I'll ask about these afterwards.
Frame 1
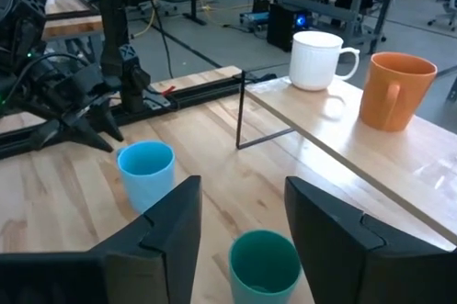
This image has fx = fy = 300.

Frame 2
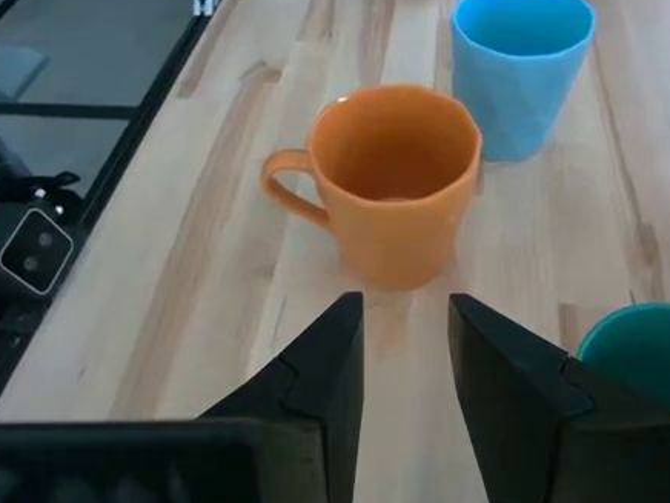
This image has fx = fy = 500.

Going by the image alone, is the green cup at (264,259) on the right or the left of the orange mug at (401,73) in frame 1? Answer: Left.
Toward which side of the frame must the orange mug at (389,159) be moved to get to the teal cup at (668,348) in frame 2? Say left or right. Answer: Right.
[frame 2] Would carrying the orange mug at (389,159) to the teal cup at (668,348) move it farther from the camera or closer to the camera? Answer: Closer.
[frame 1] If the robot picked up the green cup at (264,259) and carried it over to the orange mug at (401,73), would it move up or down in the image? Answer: Up.
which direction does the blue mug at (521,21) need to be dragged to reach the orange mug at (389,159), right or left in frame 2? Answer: Left.
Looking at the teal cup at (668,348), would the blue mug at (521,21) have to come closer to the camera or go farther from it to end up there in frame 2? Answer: Closer.
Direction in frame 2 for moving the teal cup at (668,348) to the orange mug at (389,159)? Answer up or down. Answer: Up.
